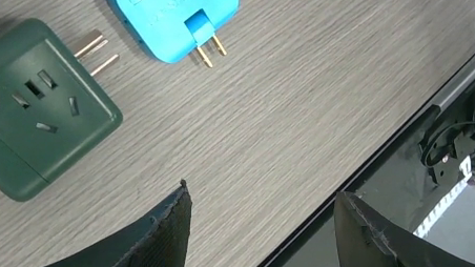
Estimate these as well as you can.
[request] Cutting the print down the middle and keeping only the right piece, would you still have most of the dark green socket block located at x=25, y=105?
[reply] no
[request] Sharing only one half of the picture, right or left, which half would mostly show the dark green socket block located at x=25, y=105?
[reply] left
